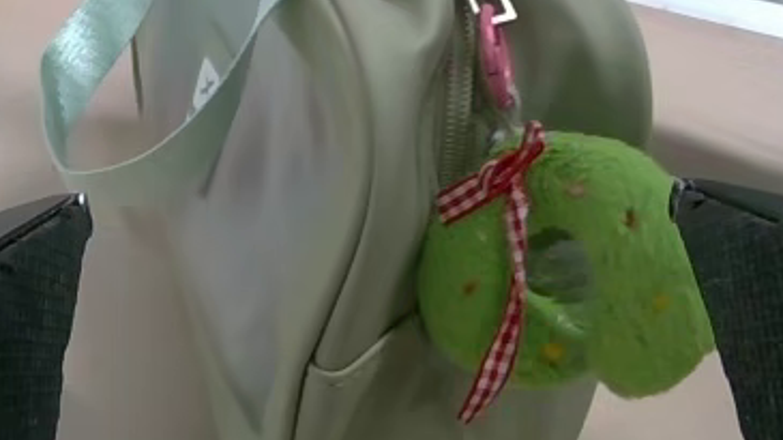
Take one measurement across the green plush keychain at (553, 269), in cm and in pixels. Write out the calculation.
Actual size ≈ 4.9 cm
Edge pixels: (523, 138), (579, 376)
Size in pixels = √((579 - 523)² + (376 - 138)²) = 244 px
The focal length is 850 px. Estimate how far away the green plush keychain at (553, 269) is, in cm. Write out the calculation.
Depth = focal length · actual size / size in pixels = 850 · 4.9 / 244 = 17.1 cm
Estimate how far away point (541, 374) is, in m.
0.172
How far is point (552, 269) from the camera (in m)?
0.170
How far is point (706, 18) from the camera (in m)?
0.645
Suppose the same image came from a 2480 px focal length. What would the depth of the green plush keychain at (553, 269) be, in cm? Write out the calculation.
Depth = focal length · actual size / size in pixels = 2480 · 4.9 / 244 = 49.8 cm
